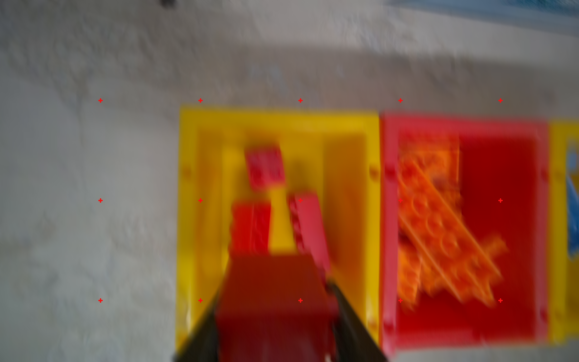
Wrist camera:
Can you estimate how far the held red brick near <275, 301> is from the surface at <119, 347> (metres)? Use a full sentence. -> Going straight from the surface at <119, 347> to the held red brick near <275, 301> covers 0.213 m.
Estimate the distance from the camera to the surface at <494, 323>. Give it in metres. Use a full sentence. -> The surface at <494, 323> sits 0.158 m from the camera.
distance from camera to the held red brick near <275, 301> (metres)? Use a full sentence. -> In this image, the depth of the held red brick near <275, 301> is roughly 0.071 m.
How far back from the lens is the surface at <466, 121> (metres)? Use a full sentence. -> The distance between the camera and the surface at <466, 121> comes out to 0.131 m.
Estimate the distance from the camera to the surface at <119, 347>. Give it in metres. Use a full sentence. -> The distance between the camera and the surface at <119, 347> comes out to 0.185 m.
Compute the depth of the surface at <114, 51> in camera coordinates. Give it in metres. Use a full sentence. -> From the viewpoint of this photo, the surface at <114, 51> is 0.183 m away.
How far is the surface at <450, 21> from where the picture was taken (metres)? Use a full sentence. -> In camera coordinates, the surface at <450, 21> has a depth of 0.215 m.
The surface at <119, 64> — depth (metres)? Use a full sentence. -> The z-distance from the camera to the surface at <119, 64> is 0.184 m.
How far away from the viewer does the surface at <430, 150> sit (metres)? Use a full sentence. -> The estimated depth of the surface at <430, 150> from the camera is 0.180 m.
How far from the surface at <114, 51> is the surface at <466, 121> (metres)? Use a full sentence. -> The segment joining the surface at <466, 121> and the surface at <114, 51> has a length of 0.285 m.
